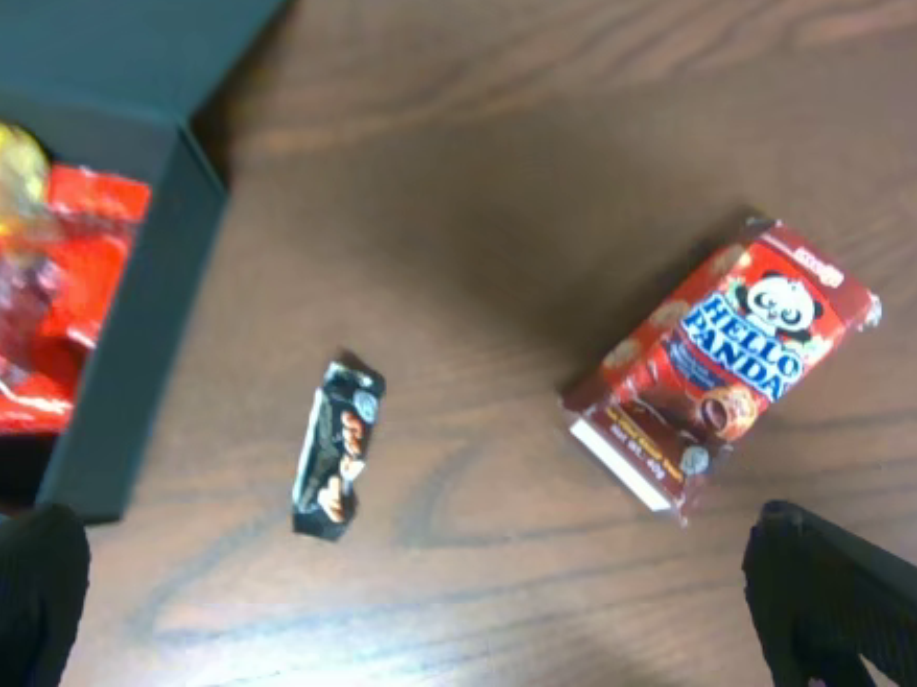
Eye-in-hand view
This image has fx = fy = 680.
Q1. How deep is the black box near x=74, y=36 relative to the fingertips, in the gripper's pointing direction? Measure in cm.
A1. Roughly 27.5 centimeters

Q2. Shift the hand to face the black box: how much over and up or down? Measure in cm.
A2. 16.5 centimeters to the left, 5.6 centimeters up

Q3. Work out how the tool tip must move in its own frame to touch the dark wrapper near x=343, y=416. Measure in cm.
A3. 3.5 centimeters to the left, 11.1 centimeters down, 20.2 centimeters forward

